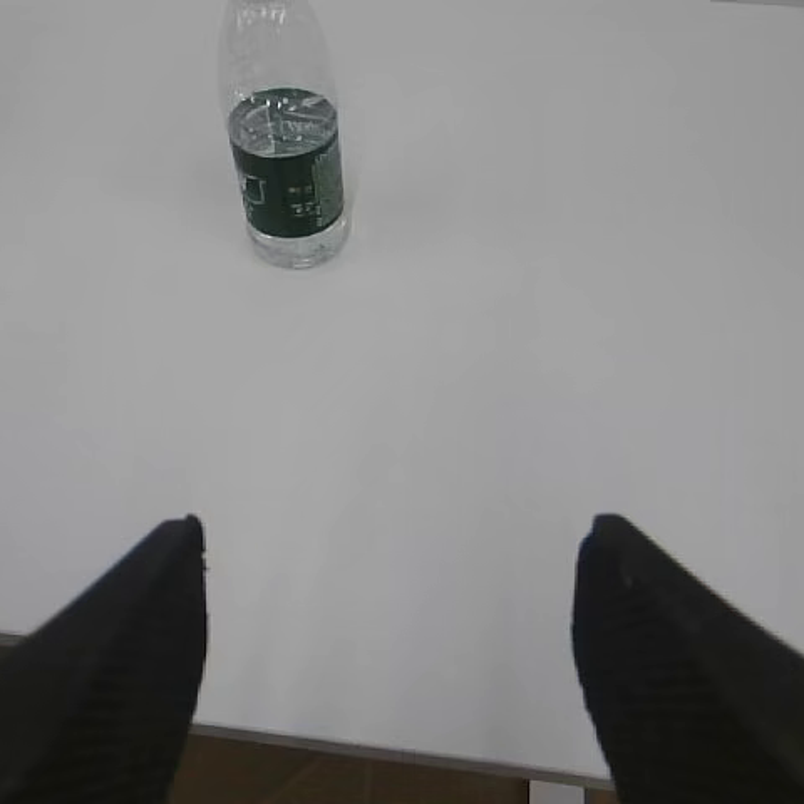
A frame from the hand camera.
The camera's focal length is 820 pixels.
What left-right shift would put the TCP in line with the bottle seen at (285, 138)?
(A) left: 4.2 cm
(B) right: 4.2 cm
A

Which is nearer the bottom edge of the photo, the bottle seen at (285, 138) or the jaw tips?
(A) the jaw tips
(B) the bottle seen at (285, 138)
A

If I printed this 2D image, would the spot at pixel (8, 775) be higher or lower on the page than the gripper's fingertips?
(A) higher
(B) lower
B

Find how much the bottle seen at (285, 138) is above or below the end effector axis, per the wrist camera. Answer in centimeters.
up: 1.2 cm

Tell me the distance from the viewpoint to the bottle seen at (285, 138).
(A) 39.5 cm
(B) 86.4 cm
A

